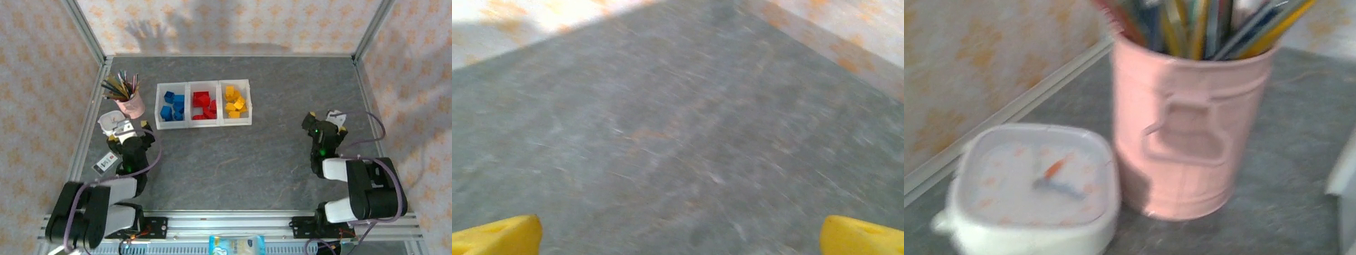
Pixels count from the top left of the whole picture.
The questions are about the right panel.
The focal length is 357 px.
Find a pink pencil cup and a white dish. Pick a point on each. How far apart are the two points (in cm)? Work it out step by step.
Pink pencil cup: at (1192, 133), depth ≈ 19.3 cm
White dish: at (1033, 197), depth ≈ 20.0 cm
Offset across the image ≈ 9.4 cm
Depth offset = 20.0 - 19.3 = 0.7 cm
Distance = sqrt(offset across the image^2 + depth offset^2) = sqrt(9.4^2 + 0.7^2) = 9.4 cm
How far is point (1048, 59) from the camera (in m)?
0.447
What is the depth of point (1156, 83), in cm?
17.9
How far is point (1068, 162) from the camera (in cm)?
22.6
